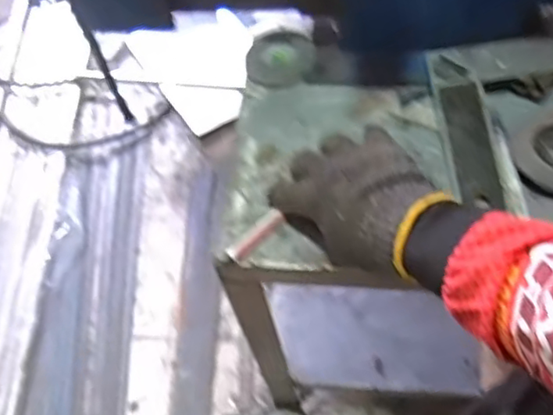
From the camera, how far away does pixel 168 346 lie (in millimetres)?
1073

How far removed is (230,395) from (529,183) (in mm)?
646

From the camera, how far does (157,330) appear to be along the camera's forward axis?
1089 mm

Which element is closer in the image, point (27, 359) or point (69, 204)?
point (27, 359)

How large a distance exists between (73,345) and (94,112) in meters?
0.52

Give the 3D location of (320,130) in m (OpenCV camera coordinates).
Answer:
(0.043, -0.077, 0.605)

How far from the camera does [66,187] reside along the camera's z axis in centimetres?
123.7

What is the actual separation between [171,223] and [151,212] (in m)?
0.05

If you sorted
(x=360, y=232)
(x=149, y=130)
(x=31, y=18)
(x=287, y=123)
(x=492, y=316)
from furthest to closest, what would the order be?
(x=31, y=18), (x=149, y=130), (x=287, y=123), (x=360, y=232), (x=492, y=316)

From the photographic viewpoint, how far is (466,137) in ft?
1.86

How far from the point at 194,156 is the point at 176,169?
4.9 centimetres

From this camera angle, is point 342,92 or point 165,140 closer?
point 342,92

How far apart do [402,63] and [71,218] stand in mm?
797

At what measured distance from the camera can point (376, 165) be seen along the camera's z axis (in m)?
0.49

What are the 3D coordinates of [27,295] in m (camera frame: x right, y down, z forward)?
(-0.462, 0.162, 1.132)

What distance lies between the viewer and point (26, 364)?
106.9 cm

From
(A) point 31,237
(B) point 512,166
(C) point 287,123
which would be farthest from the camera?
(A) point 31,237

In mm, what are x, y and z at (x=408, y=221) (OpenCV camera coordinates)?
(92, 9, 428)

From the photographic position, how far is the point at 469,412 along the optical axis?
800 mm

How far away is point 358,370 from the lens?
0.90 metres

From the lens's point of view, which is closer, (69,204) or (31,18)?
(69,204)

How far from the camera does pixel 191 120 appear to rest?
50.99 inches

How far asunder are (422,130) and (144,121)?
0.86 meters
